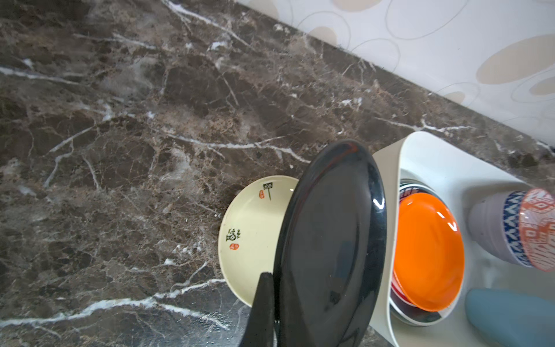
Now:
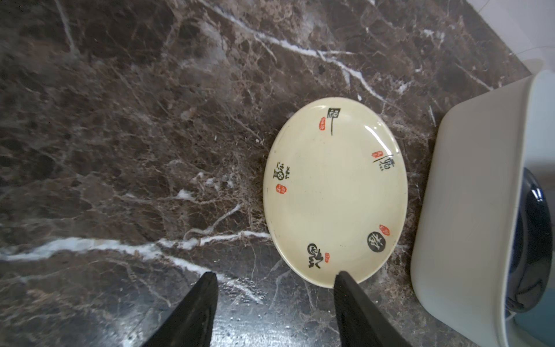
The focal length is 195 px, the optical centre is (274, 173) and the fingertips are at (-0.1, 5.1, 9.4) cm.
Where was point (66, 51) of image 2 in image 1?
[94, 190]
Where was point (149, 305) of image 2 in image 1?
[151, 338]
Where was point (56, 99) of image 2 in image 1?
[90, 218]
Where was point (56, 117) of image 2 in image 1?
[91, 229]
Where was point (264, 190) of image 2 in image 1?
[219, 250]
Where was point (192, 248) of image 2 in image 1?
[176, 296]
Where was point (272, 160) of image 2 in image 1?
[224, 228]
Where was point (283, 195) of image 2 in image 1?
[236, 250]
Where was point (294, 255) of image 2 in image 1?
[247, 292]
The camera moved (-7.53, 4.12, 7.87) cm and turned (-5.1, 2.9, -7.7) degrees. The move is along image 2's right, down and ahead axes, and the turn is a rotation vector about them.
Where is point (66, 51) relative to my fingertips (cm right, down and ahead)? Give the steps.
In image 1: (94, 190)
Lens distortion: small, but non-square pixels can throw off triangulation
Depth by eye: about 11.8 cm
Right of the camera: about -12.7 cm
Down from the camera: about -6.9 cm
Offset = (right, down, depth) - fingertips = (-12.7, -6.9, 11.8) - (-0.1, 5.1, 9.4) = (-12.6, -12.0, 2.4) cm
If I closed now, would that point be between the fingertips? no
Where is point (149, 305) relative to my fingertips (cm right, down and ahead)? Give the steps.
In image 1: (151, 338)
Lens distortion: small
Without the rotation = (151, 338) rotated by (5.1, -2.9, 7.7) degrees = (126, 298)
Disparity in x = 126 - 149 = -23 px
Pixels from centre = 126 - 274 = -148 px
Depth = (focal length * move right - pixels from centre * move ahead) / disparity = (195 * (-7.53) - (-148) * 7.87) / (-23) = (-1468.35 - (-1164.76)) / (-23) = -303.59 / (-23) = 13.2 cm
Right of the camera: about -8.5 cm
Down from the camera: about 8.4 cm
Offset = (right, down, depth) - fingertips = (-8.5, 8.4, 13.2) - (-0.1, 5.1, 9.4) = (-8.4, 3.3, 3.8) cm
If I closed now, would that point be between the fingertips? no
